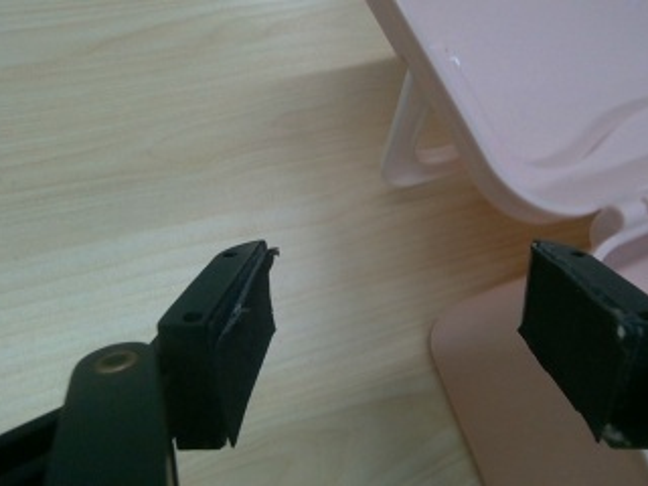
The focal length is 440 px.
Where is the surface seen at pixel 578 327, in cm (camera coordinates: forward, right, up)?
(7.7, 4.7, -1.6)

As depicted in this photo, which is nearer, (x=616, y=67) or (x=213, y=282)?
(x=213, y=282)

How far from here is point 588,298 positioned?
0.075m

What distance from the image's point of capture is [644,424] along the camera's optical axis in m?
0.069

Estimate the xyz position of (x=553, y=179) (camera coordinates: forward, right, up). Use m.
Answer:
(0.158, 0.086, 0.024)

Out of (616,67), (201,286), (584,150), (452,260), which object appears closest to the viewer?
(201,286)

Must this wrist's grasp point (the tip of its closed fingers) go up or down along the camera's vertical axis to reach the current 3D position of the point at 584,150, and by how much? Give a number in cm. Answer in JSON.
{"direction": "up", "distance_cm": 4.5}

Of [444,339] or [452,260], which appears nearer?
[444,339]

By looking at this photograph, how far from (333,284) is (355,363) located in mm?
43

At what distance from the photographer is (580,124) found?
178 millimetres

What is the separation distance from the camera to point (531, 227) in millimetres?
268

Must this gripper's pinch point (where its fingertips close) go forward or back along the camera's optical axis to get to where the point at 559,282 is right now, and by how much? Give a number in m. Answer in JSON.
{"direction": "back", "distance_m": 0.029}

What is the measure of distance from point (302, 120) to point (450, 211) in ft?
0.339

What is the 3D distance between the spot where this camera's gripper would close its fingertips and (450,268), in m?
0.150

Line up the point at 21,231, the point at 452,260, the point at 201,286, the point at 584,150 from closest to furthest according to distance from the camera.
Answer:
the point at 201,286 < the point at 584,150 < the point at 21,231 < the point at 452,260

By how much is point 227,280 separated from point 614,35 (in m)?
0.226

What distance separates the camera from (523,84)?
7.12 inches

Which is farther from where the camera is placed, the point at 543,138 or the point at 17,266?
the point at 17,266

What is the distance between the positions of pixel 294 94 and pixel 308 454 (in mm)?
198

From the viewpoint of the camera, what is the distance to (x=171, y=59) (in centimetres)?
25.5

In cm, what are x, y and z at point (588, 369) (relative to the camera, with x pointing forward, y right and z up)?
(7.4, 4.7, -2.3)

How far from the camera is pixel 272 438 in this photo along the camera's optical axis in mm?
212

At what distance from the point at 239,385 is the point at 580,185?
0.140m

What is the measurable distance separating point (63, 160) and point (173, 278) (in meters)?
0.081

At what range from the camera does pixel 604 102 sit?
0.186 meters

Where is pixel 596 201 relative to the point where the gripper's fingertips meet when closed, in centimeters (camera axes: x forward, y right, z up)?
(3.4, 7.7, 2.2)

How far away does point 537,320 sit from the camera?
92 mm
